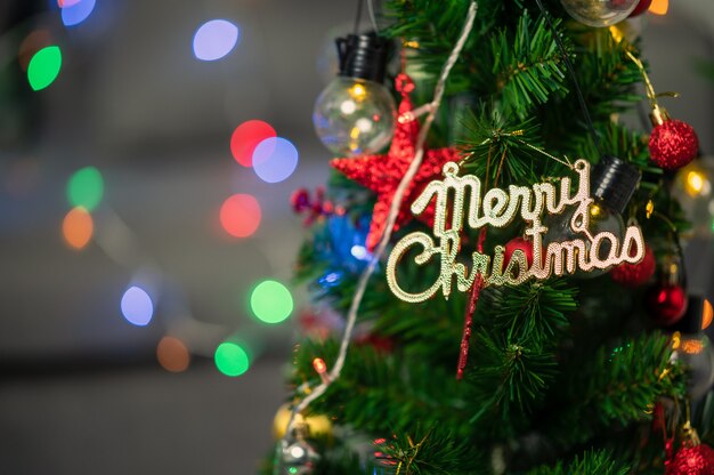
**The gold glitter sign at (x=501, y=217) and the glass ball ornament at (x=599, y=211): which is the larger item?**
the gold glitter sign

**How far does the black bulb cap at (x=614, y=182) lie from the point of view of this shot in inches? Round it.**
25 in

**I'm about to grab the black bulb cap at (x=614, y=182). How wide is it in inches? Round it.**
1 in

